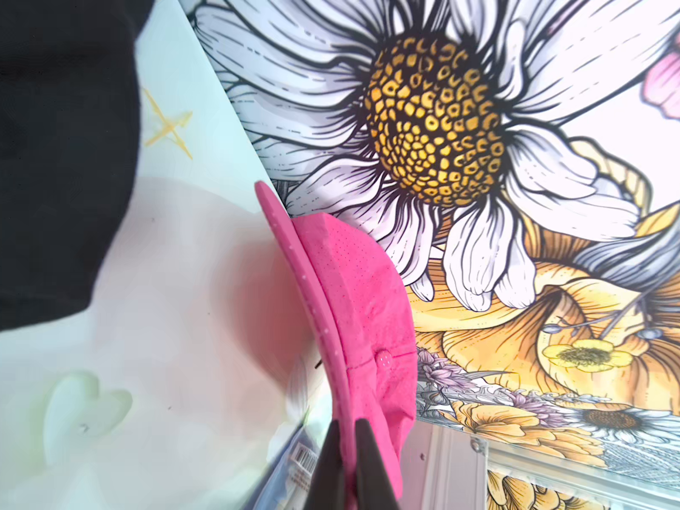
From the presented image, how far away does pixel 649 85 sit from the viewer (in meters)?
0.13

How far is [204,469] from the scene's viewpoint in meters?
0.18

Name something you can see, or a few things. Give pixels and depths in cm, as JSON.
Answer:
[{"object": "barcode", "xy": [296, 458], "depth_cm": 23.7}]

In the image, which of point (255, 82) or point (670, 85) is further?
point (255, 82)

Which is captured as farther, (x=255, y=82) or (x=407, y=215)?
(x=407, y=215)

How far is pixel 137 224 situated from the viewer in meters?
0.15

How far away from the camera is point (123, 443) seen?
142mm

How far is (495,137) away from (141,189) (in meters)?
0.19

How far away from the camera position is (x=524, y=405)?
1.232ft

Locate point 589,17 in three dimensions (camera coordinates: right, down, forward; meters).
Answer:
(0.104, -0.092, 0.119)

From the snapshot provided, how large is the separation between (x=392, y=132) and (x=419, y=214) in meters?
0.07

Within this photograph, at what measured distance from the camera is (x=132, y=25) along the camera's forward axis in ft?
0.46

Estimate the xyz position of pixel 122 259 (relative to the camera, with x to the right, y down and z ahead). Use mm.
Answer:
(-106, 2, 142)

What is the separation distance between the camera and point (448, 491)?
229mm

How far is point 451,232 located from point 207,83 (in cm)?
19.0

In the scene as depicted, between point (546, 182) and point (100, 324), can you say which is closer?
point (100, 324)

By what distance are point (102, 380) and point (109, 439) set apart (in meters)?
0.03

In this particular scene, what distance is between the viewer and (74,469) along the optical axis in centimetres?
12.6
